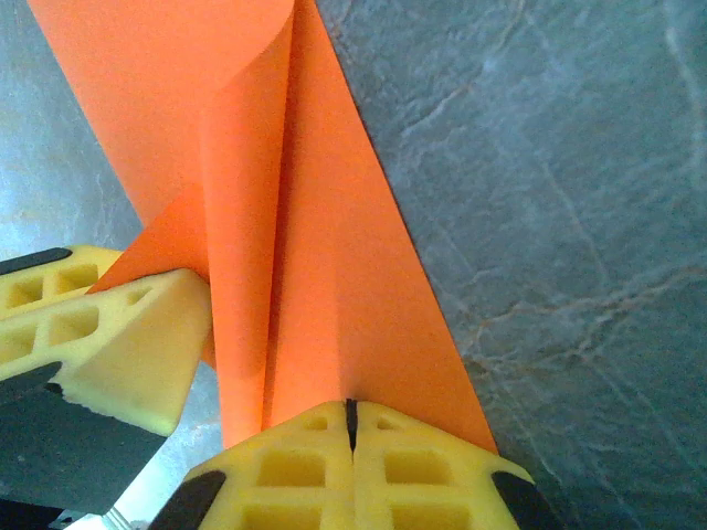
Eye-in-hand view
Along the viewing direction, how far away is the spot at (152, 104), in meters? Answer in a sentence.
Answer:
The spot at (152, 104) lies at roughly 0.109 meters from the camera.
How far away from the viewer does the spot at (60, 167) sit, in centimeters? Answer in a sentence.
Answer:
The estimated depth of the spot at (60, 167) from the camera is 18.4 centimeters.
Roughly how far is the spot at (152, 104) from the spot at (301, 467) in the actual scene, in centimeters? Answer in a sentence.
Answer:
The segment joining the spot at (152, 104) and the spot at (301, 467) has a length of 9.3 centimeters.
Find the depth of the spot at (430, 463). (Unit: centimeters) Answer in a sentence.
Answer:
Along the camera's viewing axis, the spot at (430, 463) is 7.2 centimeters out.
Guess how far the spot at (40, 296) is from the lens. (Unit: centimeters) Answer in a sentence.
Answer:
Seen from the camera, the spot at (40, 296) lies at a depth of 11.5 centimeters.
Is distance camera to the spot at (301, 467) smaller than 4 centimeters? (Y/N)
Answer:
N
